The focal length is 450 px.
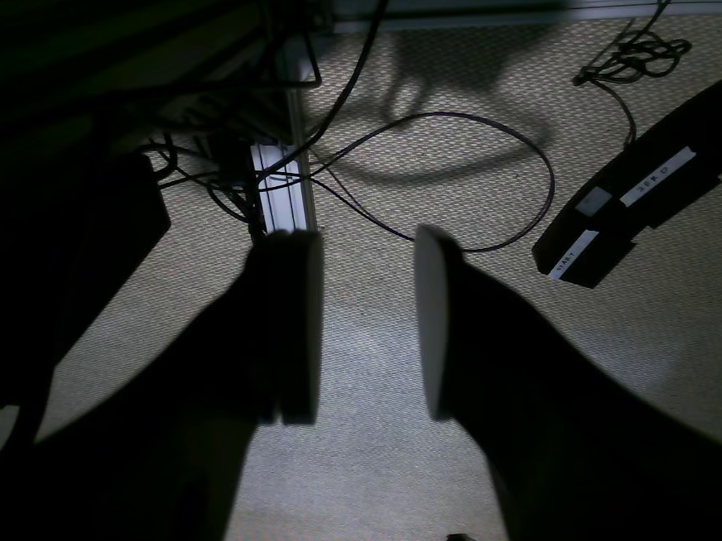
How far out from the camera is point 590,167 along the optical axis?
0.666 meters

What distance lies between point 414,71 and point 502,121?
0.468 feet

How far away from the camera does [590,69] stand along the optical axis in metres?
0.578

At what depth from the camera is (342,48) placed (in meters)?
0.575

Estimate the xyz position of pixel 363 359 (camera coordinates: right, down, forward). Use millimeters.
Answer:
(6, 182, 930)

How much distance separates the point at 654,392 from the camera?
0.913 meters

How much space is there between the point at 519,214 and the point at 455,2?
0.345m

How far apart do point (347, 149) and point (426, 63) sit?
6.39 inches

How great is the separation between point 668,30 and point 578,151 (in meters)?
0.174

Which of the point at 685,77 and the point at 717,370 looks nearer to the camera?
the point at 685,77

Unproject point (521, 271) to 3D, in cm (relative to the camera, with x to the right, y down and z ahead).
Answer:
(27.1, 0.2, 76.7)

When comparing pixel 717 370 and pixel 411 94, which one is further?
pixel 717 370

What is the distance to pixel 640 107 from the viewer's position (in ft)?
1.957

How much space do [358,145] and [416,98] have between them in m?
0.107

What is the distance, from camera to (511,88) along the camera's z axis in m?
0.612

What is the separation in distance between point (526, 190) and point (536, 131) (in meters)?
0.093

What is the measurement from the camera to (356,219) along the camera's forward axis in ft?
2.445

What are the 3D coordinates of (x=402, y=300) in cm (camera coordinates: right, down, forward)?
(7.7, 5.6, 83.7)

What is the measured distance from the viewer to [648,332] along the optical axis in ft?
2.692

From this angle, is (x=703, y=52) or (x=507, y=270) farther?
(x=507, y=270)

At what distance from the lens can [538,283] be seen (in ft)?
2.552
